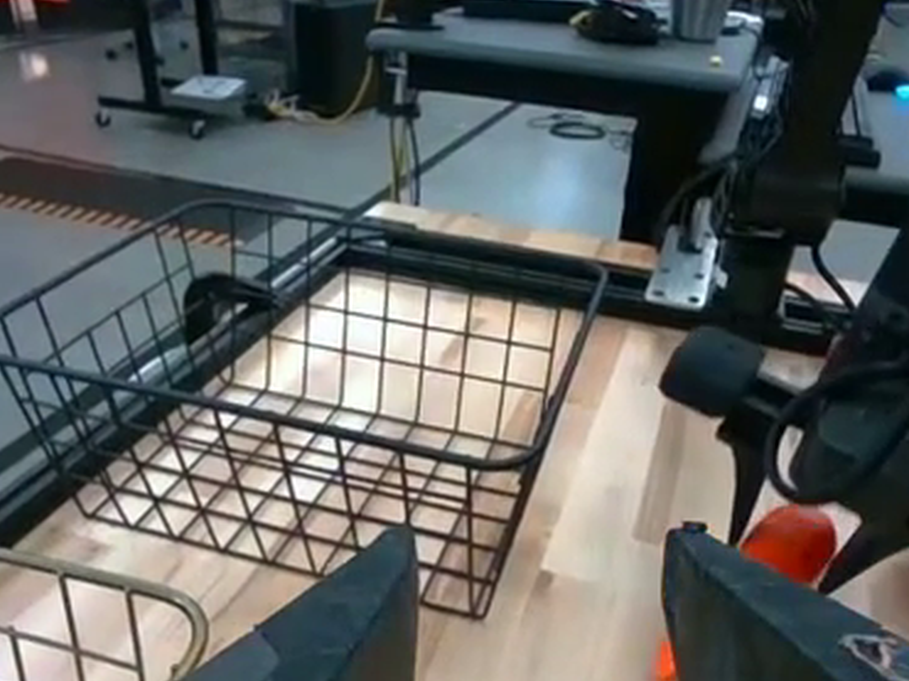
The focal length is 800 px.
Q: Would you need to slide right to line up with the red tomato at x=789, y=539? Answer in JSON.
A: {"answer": true}
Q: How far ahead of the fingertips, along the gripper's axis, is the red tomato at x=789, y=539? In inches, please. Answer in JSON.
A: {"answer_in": 10.9}
